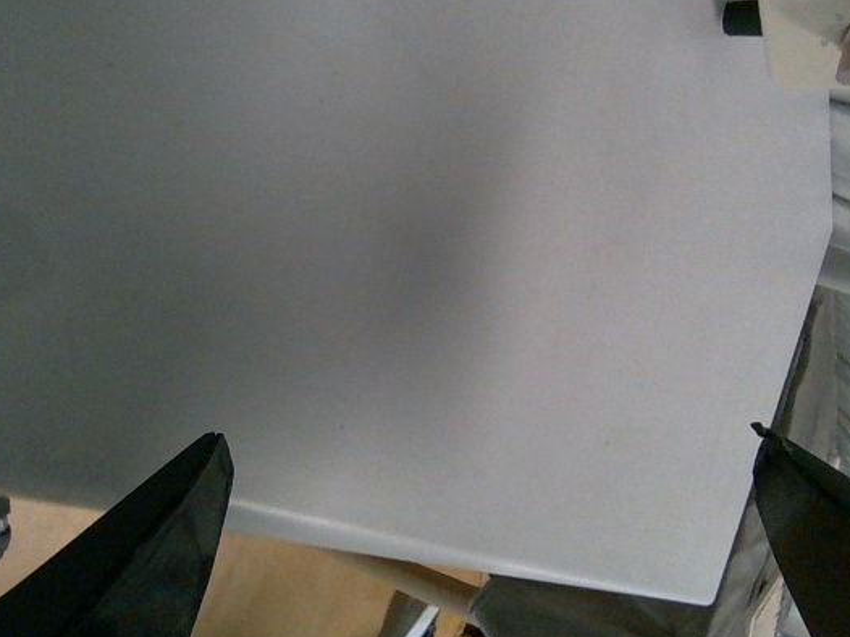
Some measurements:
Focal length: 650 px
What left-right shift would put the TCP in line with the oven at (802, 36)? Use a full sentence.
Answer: Relative to the jaws, the side-to-side position of the oven at (802, 36) is 0.168 metres to the right.
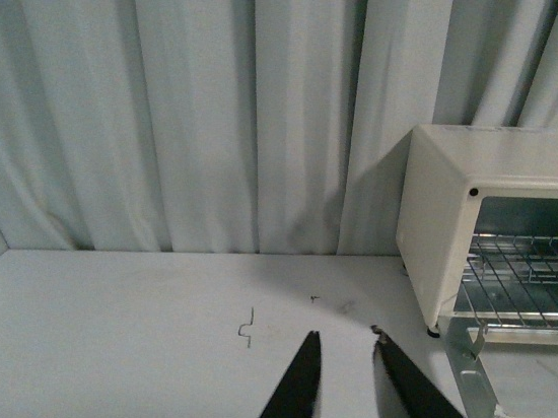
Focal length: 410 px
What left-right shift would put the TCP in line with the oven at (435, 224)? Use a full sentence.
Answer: Relative to the jaws, the side-to-side position of the oven at (435, 224) is 0.128 metres to the right.
